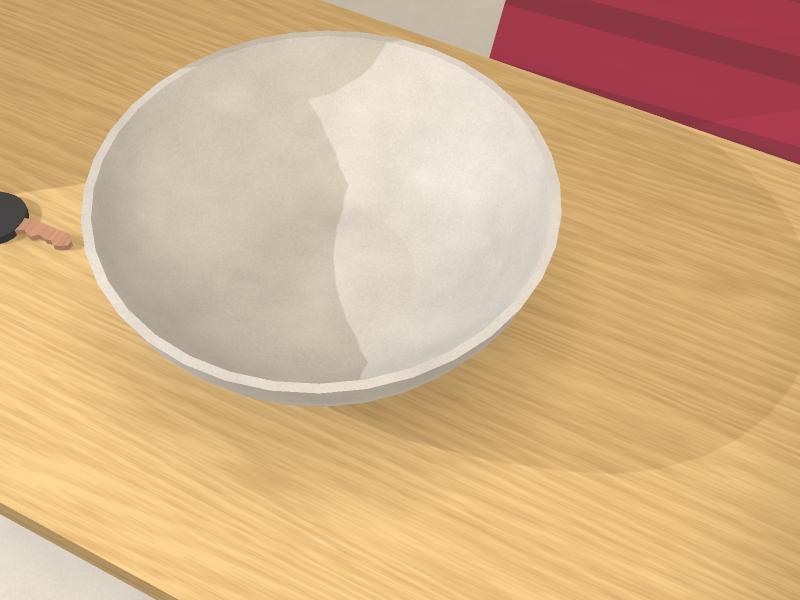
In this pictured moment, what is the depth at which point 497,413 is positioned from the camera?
1.020 feet

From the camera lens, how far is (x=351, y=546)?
28.4cm

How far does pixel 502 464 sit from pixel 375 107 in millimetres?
141

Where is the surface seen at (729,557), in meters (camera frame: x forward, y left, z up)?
(0.284, -0.098, -0.076)

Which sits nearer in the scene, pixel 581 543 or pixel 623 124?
pixel 581 543

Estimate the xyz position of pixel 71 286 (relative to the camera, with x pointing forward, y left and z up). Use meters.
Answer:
(0.337, 0.116, 0.005)

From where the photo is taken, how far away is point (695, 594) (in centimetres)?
27.8

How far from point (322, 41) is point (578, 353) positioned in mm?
143

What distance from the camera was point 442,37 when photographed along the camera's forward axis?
44.3 cm

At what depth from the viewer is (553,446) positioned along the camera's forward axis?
304 millimetres

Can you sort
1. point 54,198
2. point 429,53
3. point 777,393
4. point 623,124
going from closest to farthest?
point 777,393 < point 429,53 < point 54,198 < point 623,124

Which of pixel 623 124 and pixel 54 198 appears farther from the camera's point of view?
pixel 623 124

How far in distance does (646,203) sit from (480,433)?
11.9 cm

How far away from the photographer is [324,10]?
0.427 metres

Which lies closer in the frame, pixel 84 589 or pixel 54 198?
pixel 84 589

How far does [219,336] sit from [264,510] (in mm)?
60

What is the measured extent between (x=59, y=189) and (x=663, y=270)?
227 mm

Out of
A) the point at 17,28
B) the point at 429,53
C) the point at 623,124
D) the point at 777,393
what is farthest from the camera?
the point at 17,28

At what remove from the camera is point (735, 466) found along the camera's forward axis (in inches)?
11.87

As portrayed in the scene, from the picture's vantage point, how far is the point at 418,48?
339 mm

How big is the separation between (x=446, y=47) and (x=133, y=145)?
0.155 m

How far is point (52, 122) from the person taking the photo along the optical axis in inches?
15.11

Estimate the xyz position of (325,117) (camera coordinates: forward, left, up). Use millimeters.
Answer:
(357, 28, 68)
